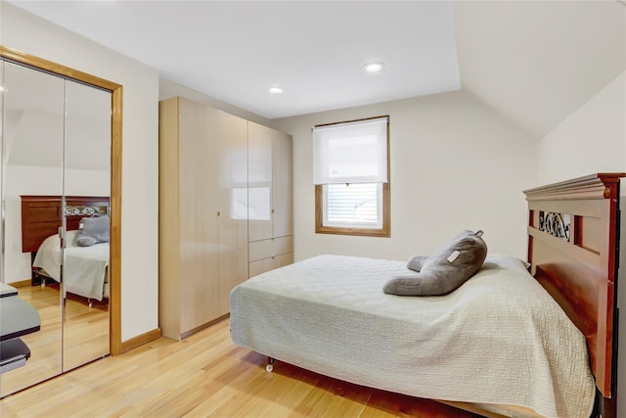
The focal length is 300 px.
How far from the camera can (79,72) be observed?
220 centimetres

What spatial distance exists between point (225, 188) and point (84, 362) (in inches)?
72.2

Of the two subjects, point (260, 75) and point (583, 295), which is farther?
point (260, 75)

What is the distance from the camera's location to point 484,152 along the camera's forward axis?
124 inches

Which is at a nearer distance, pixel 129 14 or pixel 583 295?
pixel 583 295

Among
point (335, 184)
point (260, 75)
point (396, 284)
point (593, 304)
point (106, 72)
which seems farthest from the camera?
point (335, 184)

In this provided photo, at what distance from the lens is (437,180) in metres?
3.37

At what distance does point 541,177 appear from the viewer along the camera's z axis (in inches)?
109

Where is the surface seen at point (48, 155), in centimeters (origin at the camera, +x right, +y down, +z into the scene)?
(-183, -37, 207)

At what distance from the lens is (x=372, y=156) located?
3.74 metres

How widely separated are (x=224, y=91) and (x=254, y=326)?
2.47 metres

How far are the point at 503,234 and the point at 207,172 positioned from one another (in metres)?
3.06

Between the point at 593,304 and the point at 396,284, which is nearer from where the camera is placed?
the point at 593,304

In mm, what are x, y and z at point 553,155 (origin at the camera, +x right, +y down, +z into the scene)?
(1905, -427, 2369)

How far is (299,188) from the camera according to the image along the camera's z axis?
4258mm

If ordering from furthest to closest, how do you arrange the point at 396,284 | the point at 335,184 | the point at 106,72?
the point at 335,184 > the point at 106,72 > the point at 396,284

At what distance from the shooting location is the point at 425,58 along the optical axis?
2512mm

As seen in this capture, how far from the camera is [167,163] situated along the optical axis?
2.73m

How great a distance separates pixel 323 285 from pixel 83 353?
1.92 meters

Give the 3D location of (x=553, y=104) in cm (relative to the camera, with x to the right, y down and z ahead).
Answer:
(159, -69, 197)

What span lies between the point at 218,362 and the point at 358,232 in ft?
7.24

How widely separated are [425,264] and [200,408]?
1.69 metres

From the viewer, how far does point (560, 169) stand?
2166 millimetres
